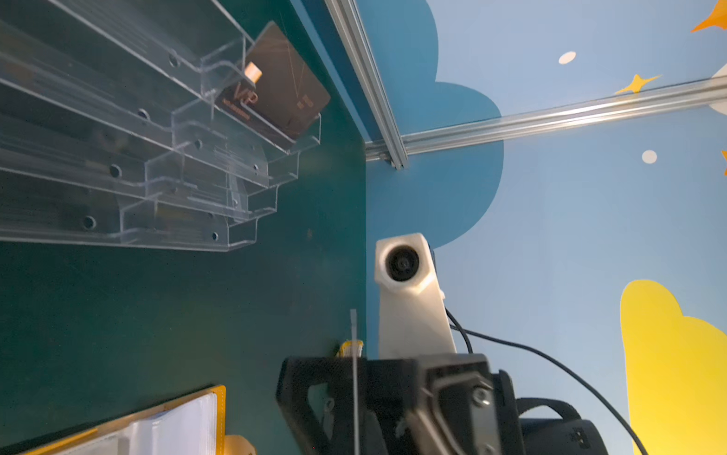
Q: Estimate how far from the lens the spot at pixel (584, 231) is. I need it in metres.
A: 0.670 m
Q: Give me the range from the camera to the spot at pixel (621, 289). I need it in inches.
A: 24.7 in
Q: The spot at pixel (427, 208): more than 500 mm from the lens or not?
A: Yes
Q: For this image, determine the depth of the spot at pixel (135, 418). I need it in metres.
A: 0.183 m
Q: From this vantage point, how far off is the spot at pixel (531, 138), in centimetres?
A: 74.4 cm
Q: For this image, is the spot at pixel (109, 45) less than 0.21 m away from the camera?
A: Yes
